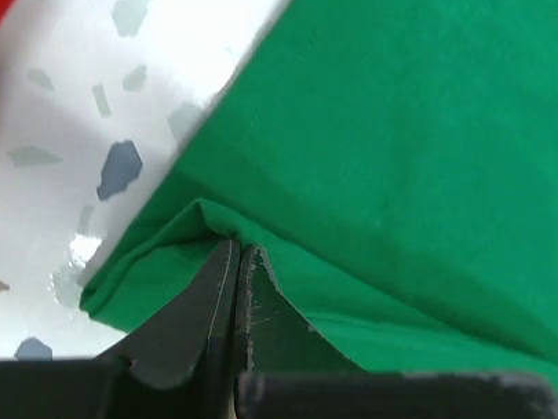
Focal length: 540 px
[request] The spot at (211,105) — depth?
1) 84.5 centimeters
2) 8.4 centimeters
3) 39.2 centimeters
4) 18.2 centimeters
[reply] 4) 18.2 centimeters
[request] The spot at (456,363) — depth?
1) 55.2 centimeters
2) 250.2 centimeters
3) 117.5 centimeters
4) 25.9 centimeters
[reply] 4) 25.9 centimeters
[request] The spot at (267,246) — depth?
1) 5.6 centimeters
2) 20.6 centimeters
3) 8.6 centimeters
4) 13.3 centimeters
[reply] 2) 20.6 centimeters
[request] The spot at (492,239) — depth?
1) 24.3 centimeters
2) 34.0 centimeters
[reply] 1) 24.3 centimeters
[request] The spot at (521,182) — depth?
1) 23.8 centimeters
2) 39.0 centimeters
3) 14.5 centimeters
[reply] 1) 23.8 centimeters
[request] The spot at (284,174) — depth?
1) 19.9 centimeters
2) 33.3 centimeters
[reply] 1) 19.9 centimeters
